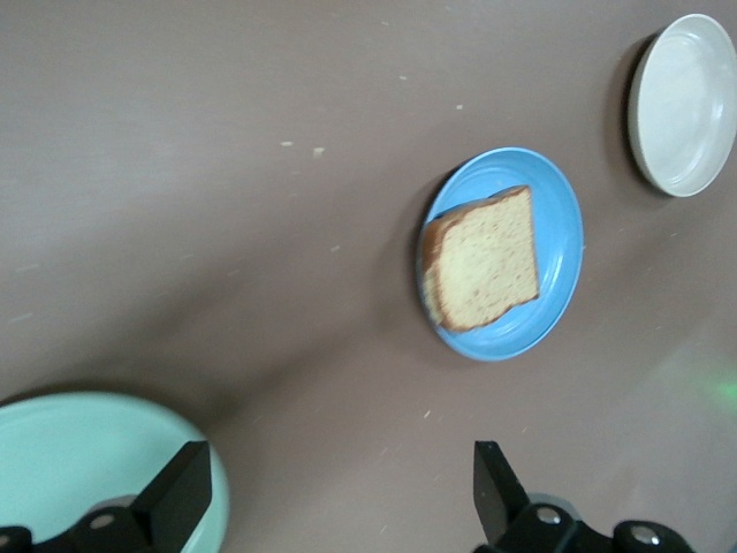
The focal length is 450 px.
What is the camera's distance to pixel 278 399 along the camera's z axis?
362mm

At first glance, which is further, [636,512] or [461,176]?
[636,512]

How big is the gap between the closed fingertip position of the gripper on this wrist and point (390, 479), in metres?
0.293

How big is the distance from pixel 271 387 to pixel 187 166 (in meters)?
0.179

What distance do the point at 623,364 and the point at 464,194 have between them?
0.345 m

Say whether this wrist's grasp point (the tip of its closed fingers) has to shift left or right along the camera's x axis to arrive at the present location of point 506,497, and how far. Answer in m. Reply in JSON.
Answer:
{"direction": "right", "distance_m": 0.045}

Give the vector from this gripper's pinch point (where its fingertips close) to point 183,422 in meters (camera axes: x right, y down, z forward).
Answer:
(-0.125, 0.039, 0.155)

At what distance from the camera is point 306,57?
0.334 meters

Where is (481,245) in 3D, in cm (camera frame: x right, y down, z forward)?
(9.6, -3.1, 39.1)

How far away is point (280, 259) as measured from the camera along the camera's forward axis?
0.346 metres

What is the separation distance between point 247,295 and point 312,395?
0.104 metres

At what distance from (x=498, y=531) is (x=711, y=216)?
674 millimetres

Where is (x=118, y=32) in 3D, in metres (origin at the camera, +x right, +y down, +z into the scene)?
(-0.160, -0.156, 0.278)

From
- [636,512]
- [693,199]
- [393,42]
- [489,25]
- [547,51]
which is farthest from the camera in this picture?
[636,512]

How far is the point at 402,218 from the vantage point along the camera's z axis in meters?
0.390

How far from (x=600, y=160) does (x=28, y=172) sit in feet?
1.701

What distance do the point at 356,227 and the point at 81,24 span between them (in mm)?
223

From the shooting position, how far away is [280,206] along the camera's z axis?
340 millimetres

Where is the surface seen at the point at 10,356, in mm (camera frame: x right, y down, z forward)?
(-225, 47, 276)

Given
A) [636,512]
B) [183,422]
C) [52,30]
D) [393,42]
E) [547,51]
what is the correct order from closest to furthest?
[52,30]
[183,422]
[393,42]
[547,51]
[636,512]

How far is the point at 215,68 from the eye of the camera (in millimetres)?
306

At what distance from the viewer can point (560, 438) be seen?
0.532 meters

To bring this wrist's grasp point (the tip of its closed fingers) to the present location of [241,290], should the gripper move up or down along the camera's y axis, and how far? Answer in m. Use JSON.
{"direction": "up", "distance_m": 0.055}

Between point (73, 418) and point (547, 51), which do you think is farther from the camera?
point (547, 51)

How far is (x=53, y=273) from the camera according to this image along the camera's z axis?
0.280 meters

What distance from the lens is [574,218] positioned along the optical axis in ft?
1.480

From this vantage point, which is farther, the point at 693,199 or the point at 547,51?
the point at 693,199
